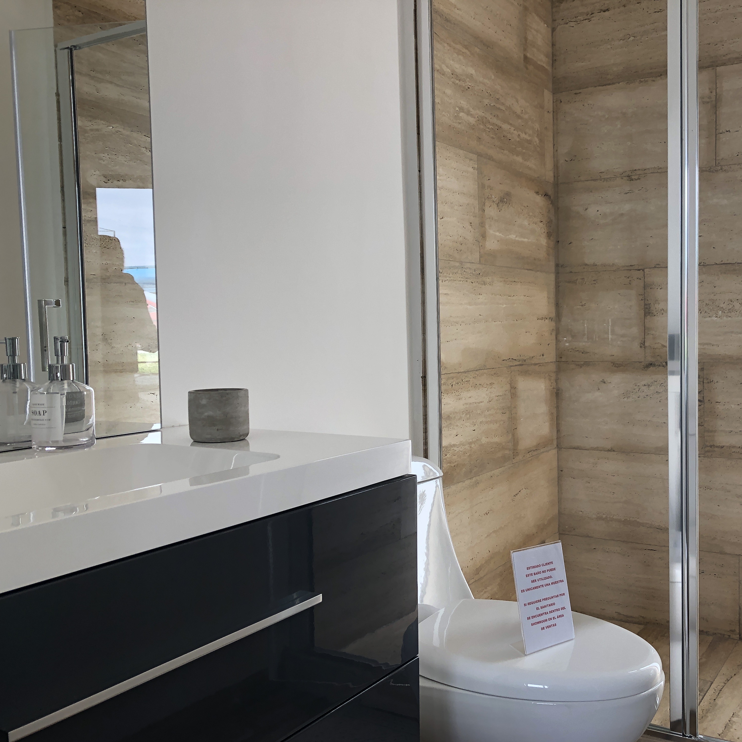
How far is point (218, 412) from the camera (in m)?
1.230
